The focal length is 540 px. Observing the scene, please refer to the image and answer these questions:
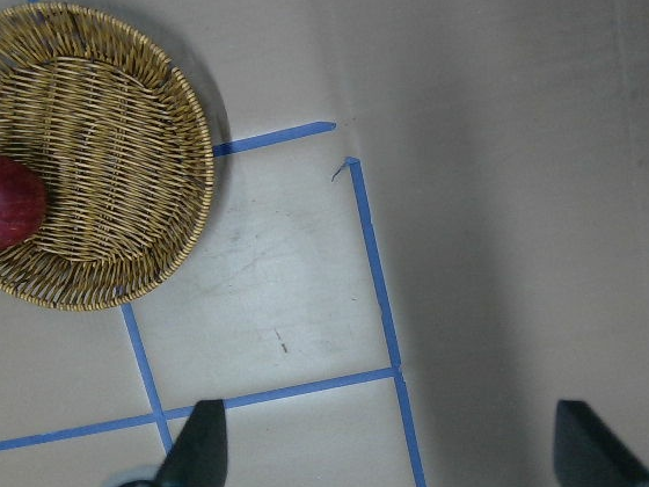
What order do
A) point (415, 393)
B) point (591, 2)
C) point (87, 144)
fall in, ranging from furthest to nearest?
1. point (415, 393)
2. point (87, 144)
3. point (591, 2)

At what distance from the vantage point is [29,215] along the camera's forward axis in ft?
1.471

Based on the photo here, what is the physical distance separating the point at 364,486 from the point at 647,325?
314 mm

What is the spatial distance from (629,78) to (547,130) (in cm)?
7.9

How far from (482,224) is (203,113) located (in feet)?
0.867

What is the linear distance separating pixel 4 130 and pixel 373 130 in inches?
12.60

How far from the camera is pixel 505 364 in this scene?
509 mm

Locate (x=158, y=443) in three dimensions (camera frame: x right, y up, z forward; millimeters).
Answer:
(-165, -199, 545)

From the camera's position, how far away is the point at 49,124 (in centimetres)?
47.2

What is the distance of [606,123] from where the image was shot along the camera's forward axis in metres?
0.456

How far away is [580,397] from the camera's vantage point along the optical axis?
51.3 centimetres

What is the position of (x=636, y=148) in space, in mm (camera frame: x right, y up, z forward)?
(271, 82, 460)

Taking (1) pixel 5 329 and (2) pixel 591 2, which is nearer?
(2) pixel 591 2

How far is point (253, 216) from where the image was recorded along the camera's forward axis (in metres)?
0.489

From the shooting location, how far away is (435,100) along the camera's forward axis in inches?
18.03

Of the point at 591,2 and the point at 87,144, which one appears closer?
the point at 591,2

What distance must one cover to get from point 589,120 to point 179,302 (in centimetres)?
40.1

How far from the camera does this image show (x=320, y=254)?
0.494 m

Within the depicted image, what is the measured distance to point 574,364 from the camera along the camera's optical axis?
50.7 cm

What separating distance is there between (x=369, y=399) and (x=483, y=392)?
11.0 cm

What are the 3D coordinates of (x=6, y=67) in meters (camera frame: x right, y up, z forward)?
(-0.266, 0.147, 0.458)

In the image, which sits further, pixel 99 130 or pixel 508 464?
pixel 508 464

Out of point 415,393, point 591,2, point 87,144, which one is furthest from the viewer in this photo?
point 415,393
